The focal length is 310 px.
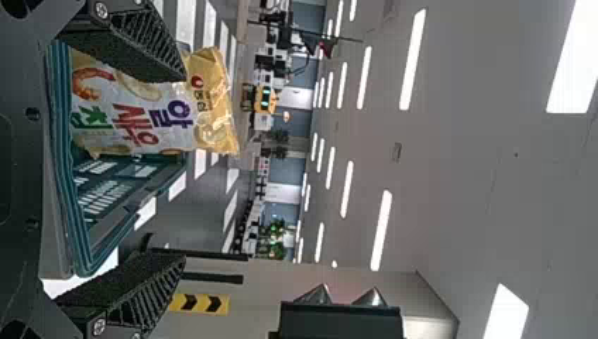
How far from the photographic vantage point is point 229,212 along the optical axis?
24.416 feet

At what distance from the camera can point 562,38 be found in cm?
184.8

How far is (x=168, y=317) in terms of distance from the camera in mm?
2364

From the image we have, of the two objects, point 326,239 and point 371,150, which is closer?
point 371,150

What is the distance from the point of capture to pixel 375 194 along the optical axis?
4.86 meters

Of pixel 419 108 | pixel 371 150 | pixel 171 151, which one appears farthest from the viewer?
pixel 371 150

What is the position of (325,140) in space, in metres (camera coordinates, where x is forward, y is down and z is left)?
(10.057, -0.904, -0.849)

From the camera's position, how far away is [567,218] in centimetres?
168.3

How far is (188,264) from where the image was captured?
3047 millimetres

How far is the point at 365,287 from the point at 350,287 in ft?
0.51

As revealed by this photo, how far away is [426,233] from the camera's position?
3.18 meters

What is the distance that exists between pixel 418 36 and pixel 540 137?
2.48 metres

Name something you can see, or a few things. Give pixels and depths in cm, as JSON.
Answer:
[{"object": "yellow bag", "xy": [141, 117], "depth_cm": 39.4}]

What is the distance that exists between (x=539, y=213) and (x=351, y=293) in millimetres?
1607

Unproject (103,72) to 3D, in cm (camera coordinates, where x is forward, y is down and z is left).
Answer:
(35.2, -11.1, 22.7)

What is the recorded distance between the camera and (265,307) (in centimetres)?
243.4

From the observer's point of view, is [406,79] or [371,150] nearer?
[406,79]

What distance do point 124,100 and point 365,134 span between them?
560.6cm
